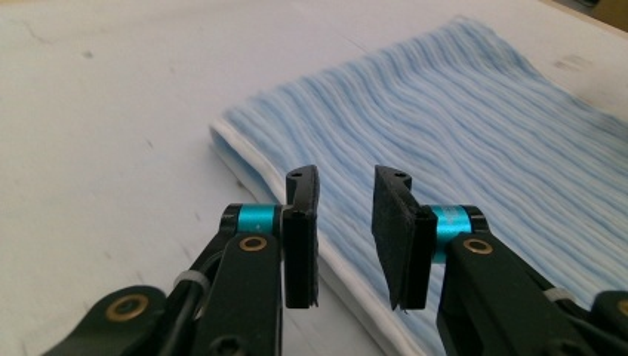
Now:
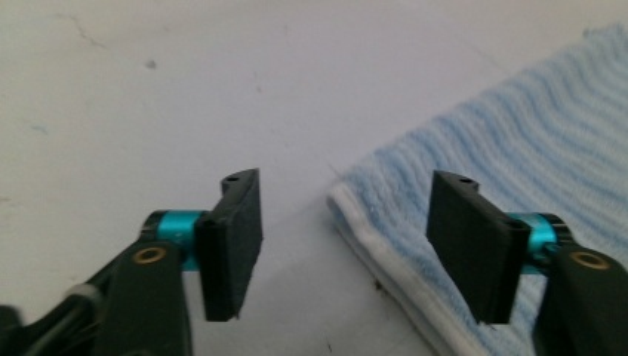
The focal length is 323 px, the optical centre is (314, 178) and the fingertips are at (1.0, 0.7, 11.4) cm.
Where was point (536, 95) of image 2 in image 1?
[383, 66]
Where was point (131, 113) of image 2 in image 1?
[69, 86]
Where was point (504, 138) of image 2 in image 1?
[352, 90]
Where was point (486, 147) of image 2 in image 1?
[337, 94]
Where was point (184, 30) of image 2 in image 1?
[117, 31]
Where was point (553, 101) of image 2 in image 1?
[396, 71]
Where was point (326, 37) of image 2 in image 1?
[231, 33]
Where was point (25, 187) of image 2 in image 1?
out of view
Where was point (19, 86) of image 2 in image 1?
out of view
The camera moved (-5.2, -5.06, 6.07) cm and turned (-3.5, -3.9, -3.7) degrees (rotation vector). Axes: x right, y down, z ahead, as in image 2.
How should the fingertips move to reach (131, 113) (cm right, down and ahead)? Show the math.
Same point in image 1: (69, 86)
Lens distortion: small
Corrected for the turn = (69, 86) rotated by (3.5, 3.9, 3.7) degrees = (104, 55)
Parallax in y = 55 − 113 = -58 px
Pixels from centre = 55 − 178 = -123 px
Depth = (focal length × move down − pixels from centre × move ahead) / parallax = (323 × (-5.06) − (-123) × 6.07) / (-58) = (-1634.38 − (-746.61)) / (-58) = -887.77 / (-58) = 15.3 cm
Right of the camera = (x − centre x) × depth / focal length = (131 − 314) × 15.3 / 323 = -8.7 cm
Down from the camera = (y − centre y) × depth / focal length = (113 − 178) × 15.3 / 323 = -3.1 cm
From the fingertips = (right, down, depth) − fingertips = (-8.7, -3.1, 15.3) − (1.0, 0.7, 11.4) = (-9.7, -3.8, 3.9) cm
Would the fingertips close on that exact spot? no
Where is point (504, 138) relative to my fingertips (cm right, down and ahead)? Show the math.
Same point in image 1: (352, 90)
Lens distortion: small
Corrected for the turn = (352, 90) rotated by (3.5, 3.9, 3.7) degrees = (382, 71)
Parallax in x = 382 − 504 = -122 px
Pixels from centre = 382 − 314 = 68 px
Depth = (focal length × move right − pixels from centre × move ahead) / parallax = (323 × (-5.2) − 68 × 6.07) / (-122) = (-1679.6 − 412.76) / (-122) = -2092.36 / (-122) = 17.2 cm
Right of the camera = (x − centre x) × depth / focal length = (504 − 314) × 17.2 / 323 = 10.1 cm
Down from the camera = (y − centre y) × depth / focal length = (138 − 178) × 17.2 / 323 = -2.1 cm
From the fingertips = (right, down, depth) − fingertips = (10.1, -2.1, 17.2) − (1.0, 0.7, 11.4) = (9.1, -2.8, 5.8) cm
Would the fingertips close on that exact spot? no
